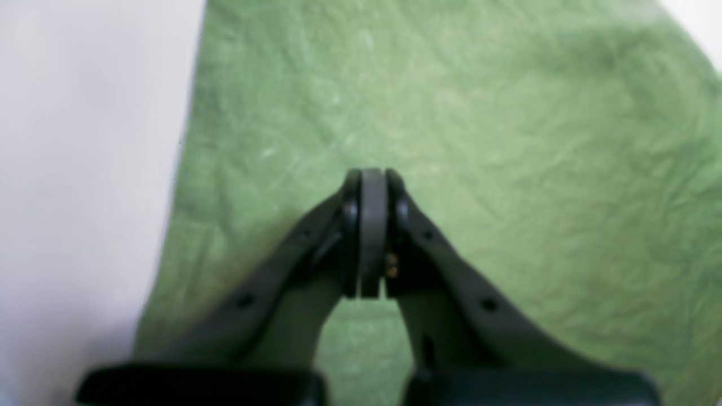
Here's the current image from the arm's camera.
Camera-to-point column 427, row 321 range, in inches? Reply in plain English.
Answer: The camera is 3.2 inches from point column 427, row 321.
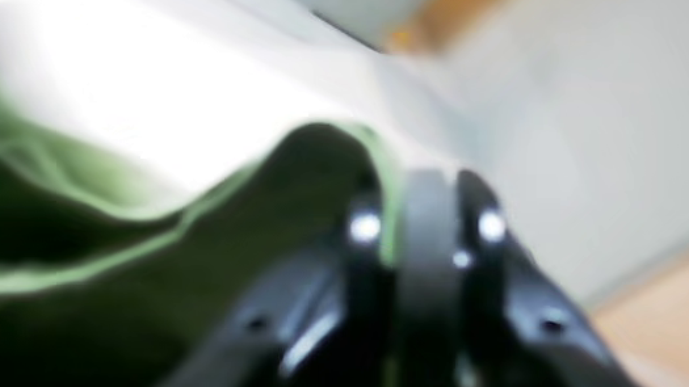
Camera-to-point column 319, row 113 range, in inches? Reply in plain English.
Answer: The camera is 25.0 inches from point column 319, row 113.
